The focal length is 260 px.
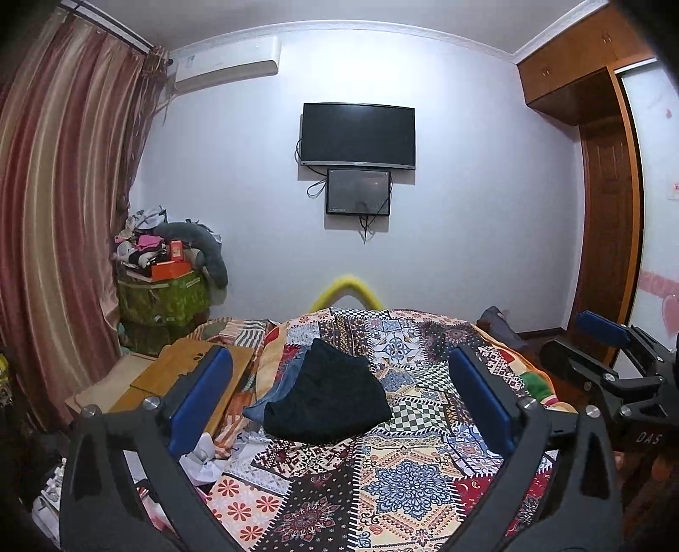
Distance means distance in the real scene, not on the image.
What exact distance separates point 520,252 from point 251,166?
6.780 feet

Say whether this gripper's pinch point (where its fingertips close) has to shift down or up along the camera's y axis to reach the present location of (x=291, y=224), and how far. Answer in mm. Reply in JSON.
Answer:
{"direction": "up", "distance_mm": 353}

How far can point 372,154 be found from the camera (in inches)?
58.09

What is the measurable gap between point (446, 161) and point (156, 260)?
1939mm

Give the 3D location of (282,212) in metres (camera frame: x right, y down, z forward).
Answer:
(-0.376, -0.394, 1.619)

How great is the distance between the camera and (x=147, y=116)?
128.5cm

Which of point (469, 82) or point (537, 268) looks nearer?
point (469, 82)

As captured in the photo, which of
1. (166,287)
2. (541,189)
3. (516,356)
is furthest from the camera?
(541,189)

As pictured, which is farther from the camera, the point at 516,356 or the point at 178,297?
the point at 178,297

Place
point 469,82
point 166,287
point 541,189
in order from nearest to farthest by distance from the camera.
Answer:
point 166,287 → point 469,82 → point 541,189

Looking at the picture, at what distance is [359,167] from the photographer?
1501 millimetres

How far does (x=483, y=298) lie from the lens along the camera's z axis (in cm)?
177.5

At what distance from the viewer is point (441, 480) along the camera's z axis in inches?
10.78

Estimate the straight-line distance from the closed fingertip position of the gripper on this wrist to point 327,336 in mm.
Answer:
768

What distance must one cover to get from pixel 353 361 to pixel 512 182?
1.786 m

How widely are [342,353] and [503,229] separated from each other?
63.59 inches

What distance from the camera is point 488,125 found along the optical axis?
4.871 ft

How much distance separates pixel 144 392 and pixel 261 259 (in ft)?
4.043

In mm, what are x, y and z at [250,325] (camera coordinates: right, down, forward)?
(-403, 228, 1102)

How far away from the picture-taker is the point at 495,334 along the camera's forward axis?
1585 mm

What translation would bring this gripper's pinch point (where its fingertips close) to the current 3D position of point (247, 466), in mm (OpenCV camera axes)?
(-175, 324, 236)

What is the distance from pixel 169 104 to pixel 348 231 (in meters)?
1.774

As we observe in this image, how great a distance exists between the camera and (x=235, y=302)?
1740mm

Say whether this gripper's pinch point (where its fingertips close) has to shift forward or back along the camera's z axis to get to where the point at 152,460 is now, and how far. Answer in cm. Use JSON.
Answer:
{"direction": "back", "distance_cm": 8.8}

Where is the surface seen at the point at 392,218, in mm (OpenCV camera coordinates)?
(331, -354, 1637)

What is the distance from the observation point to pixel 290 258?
1.683 metres

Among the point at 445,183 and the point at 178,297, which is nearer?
the point at 178,297
